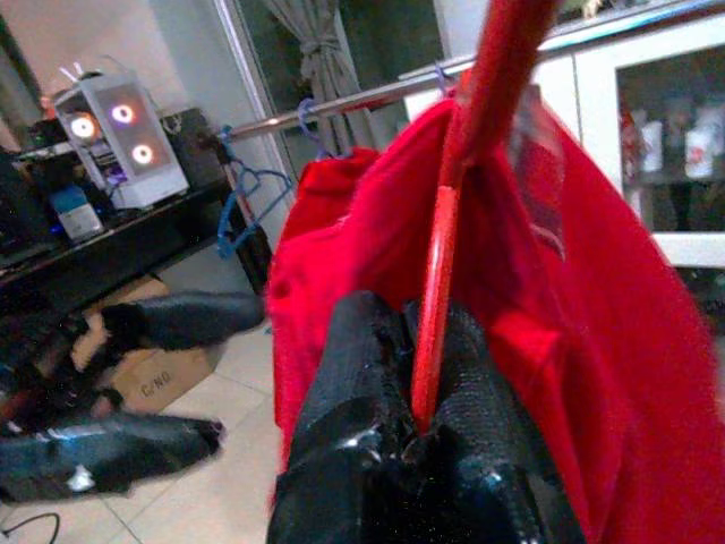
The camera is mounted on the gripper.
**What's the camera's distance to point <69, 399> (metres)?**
Its depth is about 0.187 m.

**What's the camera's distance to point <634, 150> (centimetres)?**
79.7 cm, roughly.

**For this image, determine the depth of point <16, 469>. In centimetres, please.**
Looks like 14.8 cm.

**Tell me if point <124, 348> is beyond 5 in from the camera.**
yes

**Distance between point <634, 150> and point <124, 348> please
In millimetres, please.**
About 868 mm.

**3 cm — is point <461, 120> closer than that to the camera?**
no

